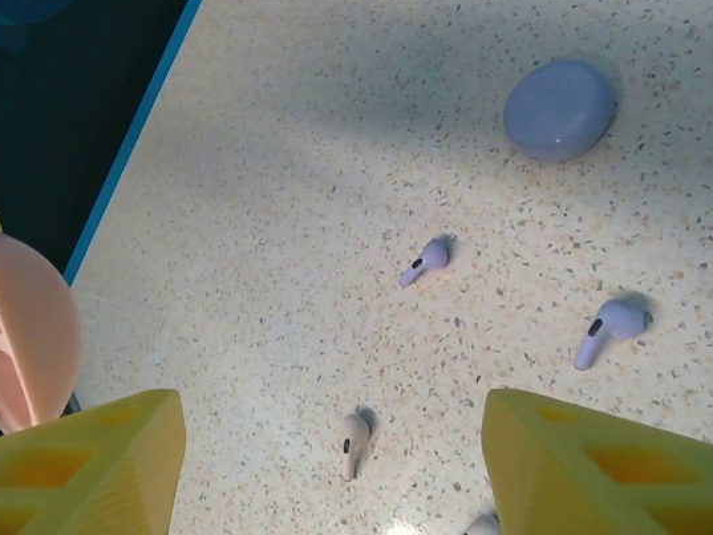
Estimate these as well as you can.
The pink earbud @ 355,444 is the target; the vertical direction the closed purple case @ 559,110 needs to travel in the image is down.
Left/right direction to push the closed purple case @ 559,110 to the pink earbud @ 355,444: left.
